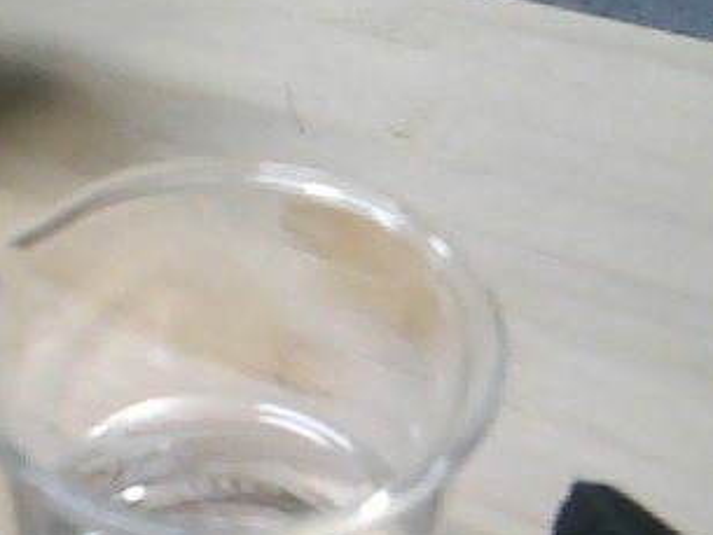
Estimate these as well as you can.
### Between the surface at (613, 223) and the surface at (454, 393), which is at greater depth?
The surface at (613, 223)

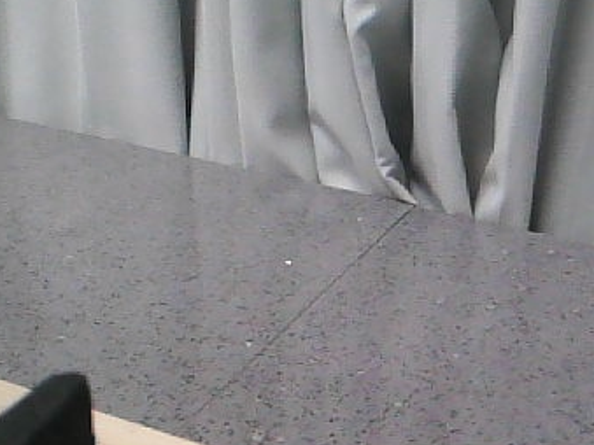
### Between the surface at (32, 286) and the surface at (330, 74), which is at greater depth?
The surface at (330, 74)

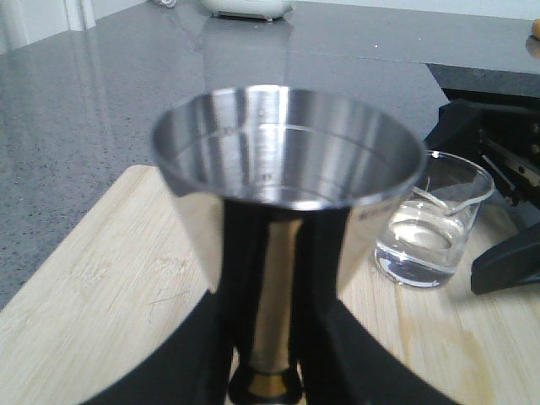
### Between the surface at (116, 260) and the surface at (285, 166), which is at greater depth?
The surface at (116, 260)

